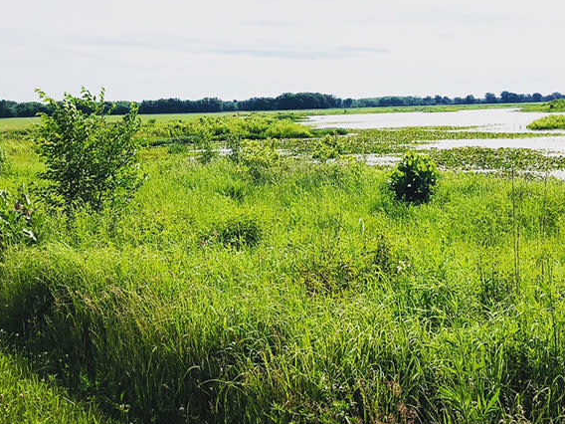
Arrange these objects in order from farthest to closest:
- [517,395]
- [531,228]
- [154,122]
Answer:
1. [154,122]
2. [531,228]
3. [517,395]

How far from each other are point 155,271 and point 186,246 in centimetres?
122

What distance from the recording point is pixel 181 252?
5.54 meters

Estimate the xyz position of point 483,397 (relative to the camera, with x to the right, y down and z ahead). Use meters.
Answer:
(1.18, 1.09, 2.95)

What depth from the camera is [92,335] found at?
4.27 metres

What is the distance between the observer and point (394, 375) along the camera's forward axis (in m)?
3.20

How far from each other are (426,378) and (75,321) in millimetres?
2953

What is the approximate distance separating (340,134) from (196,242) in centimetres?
3382

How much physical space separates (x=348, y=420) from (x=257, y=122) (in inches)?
1843

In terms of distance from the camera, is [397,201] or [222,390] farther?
[397,201]

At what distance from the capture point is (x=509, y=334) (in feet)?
11.2

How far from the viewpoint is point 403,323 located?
3.66 meters

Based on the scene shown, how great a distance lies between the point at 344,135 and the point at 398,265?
33.6 meters

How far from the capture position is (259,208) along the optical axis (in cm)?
900

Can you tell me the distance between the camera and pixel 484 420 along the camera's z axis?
2792 mm

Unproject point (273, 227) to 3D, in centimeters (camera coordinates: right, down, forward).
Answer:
(-15, 24, 776)

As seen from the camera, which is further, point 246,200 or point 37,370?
point 246,200

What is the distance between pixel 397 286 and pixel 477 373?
1.65 m

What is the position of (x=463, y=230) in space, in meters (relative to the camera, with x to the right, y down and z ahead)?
(2.93, 0.30, 8.16)

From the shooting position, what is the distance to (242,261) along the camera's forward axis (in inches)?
213

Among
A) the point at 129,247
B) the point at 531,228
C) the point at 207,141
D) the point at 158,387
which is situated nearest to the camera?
the point at 158,387

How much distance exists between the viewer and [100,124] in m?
8.34

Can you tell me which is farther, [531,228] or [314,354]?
[531,228]
